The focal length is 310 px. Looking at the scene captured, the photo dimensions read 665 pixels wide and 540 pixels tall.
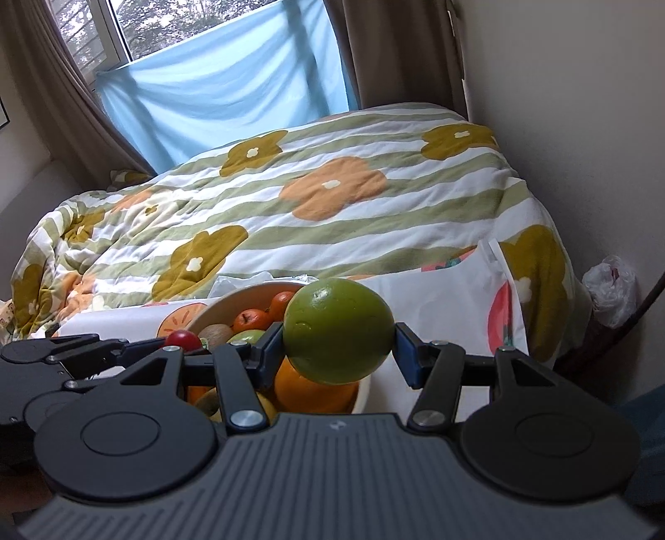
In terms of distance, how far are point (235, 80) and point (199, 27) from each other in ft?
1.18

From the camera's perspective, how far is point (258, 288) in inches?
12.10

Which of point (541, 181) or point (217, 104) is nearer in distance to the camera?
point (541, 181)

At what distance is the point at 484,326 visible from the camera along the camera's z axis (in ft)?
0.80

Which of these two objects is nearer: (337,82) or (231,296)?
(231,296)

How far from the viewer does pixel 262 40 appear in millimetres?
1171

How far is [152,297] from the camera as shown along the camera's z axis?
2.307 ft

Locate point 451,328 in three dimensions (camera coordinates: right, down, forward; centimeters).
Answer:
(10.2, 6.5, 25.7)

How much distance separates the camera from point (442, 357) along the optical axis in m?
0.09

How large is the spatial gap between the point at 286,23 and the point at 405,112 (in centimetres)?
72.9

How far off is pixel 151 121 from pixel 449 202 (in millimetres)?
1574

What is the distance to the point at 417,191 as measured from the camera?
711 mm

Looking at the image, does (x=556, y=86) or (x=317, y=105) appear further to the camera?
(x=317, y=105)

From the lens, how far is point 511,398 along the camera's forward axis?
58 millimetres

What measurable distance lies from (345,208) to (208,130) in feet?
3.70

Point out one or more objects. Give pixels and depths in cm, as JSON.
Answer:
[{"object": "matt green fruit", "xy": [338, 331], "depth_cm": 11.7}]

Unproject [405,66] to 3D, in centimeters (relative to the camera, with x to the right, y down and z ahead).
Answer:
(29.7, -81.5, 114.1)

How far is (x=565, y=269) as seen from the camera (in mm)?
451
